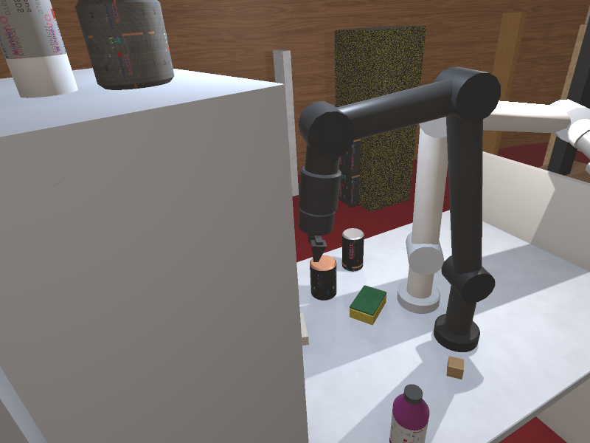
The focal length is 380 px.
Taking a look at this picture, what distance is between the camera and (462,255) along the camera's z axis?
773 millimetres

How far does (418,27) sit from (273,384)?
2563 millimetres

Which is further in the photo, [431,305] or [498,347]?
[431,305]

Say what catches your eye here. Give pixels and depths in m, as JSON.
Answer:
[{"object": "cube", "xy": [455, 368], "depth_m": 0.803}, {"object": "bottle", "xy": [409, 416], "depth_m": 0.628}, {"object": "can", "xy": [323, 278], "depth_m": 1.021}]

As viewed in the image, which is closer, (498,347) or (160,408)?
(160,408)

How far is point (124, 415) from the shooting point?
16.20 inches

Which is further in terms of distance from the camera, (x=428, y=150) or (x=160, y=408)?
(x=428, y=150)

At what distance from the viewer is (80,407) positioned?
14.74 inches

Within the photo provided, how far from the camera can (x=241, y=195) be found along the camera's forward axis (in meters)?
0.41

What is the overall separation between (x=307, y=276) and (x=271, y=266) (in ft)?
2.30

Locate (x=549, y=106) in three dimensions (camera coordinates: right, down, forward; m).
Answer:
(0.595, -0.269, 0.883)

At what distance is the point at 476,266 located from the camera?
2.566ft

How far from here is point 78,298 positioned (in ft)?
1.10

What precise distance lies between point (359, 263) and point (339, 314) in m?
0.21

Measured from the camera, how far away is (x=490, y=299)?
40.47 inches

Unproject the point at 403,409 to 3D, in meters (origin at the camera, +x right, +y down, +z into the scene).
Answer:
(0.183, 0.316, 0.635)

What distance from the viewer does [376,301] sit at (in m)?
0.99

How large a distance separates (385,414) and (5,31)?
83.5 centimetres
